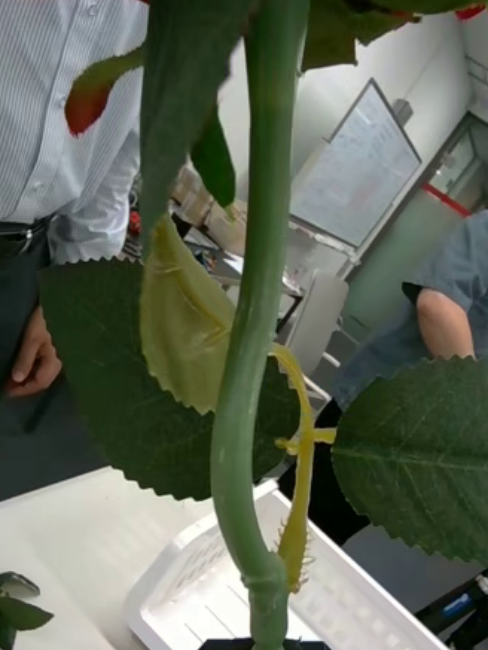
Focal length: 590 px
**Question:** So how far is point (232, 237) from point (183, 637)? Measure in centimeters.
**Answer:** 234.1 centimeters

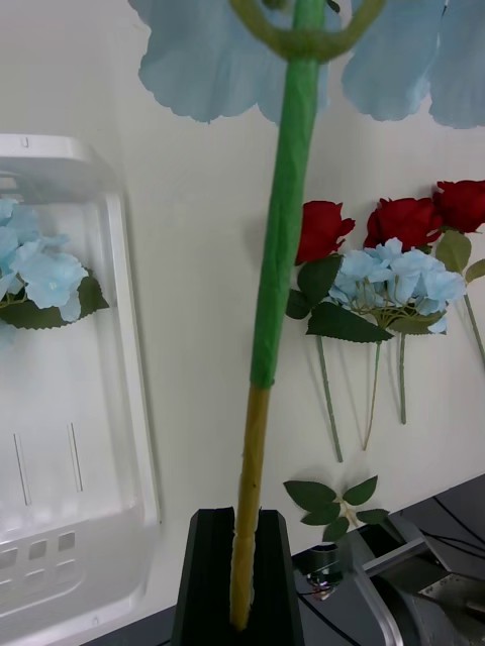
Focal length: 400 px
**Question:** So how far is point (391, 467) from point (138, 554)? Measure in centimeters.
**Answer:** 37.6 centimeters

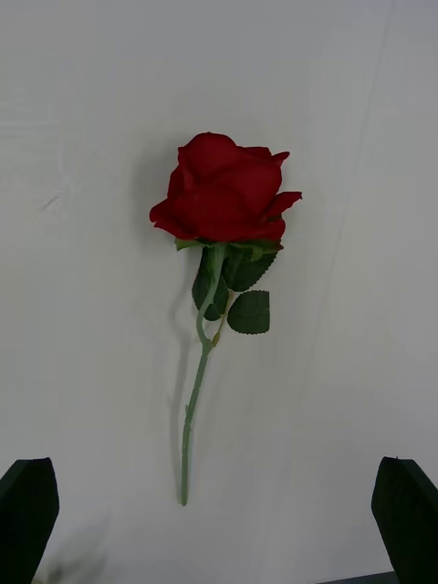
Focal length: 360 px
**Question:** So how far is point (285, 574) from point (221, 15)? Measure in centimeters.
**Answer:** 52.5 centimeters

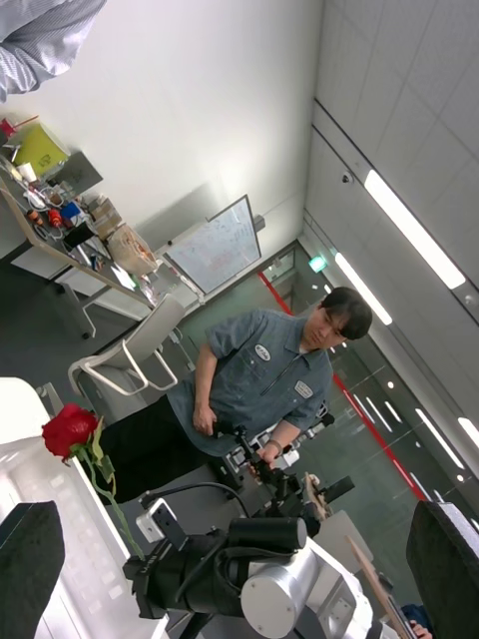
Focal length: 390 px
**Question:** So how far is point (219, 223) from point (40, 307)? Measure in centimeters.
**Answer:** 174.1 centimeters

